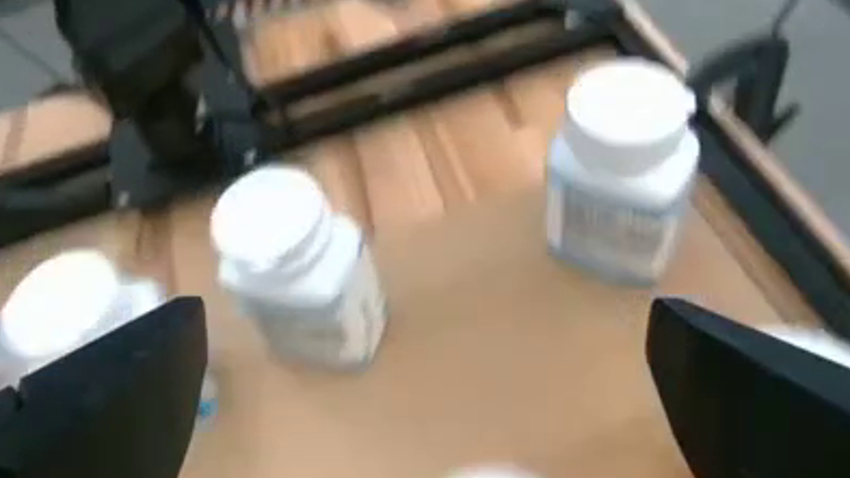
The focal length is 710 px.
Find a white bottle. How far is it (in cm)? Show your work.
Position in the image: (626, 152)
Edges: (550, 150), (690, 185)
Size in pixels = sqrt((690 - 550)^2 + (185 - 150)^2) = 144 px
True size ≈ 5.0 cm
Distance from the camera = focal length * true size / size in pixels = 710 * 5.0 / 144 = 24.7 cm
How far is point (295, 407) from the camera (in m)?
0.286
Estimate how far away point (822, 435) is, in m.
0.071
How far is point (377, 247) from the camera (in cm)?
32.9
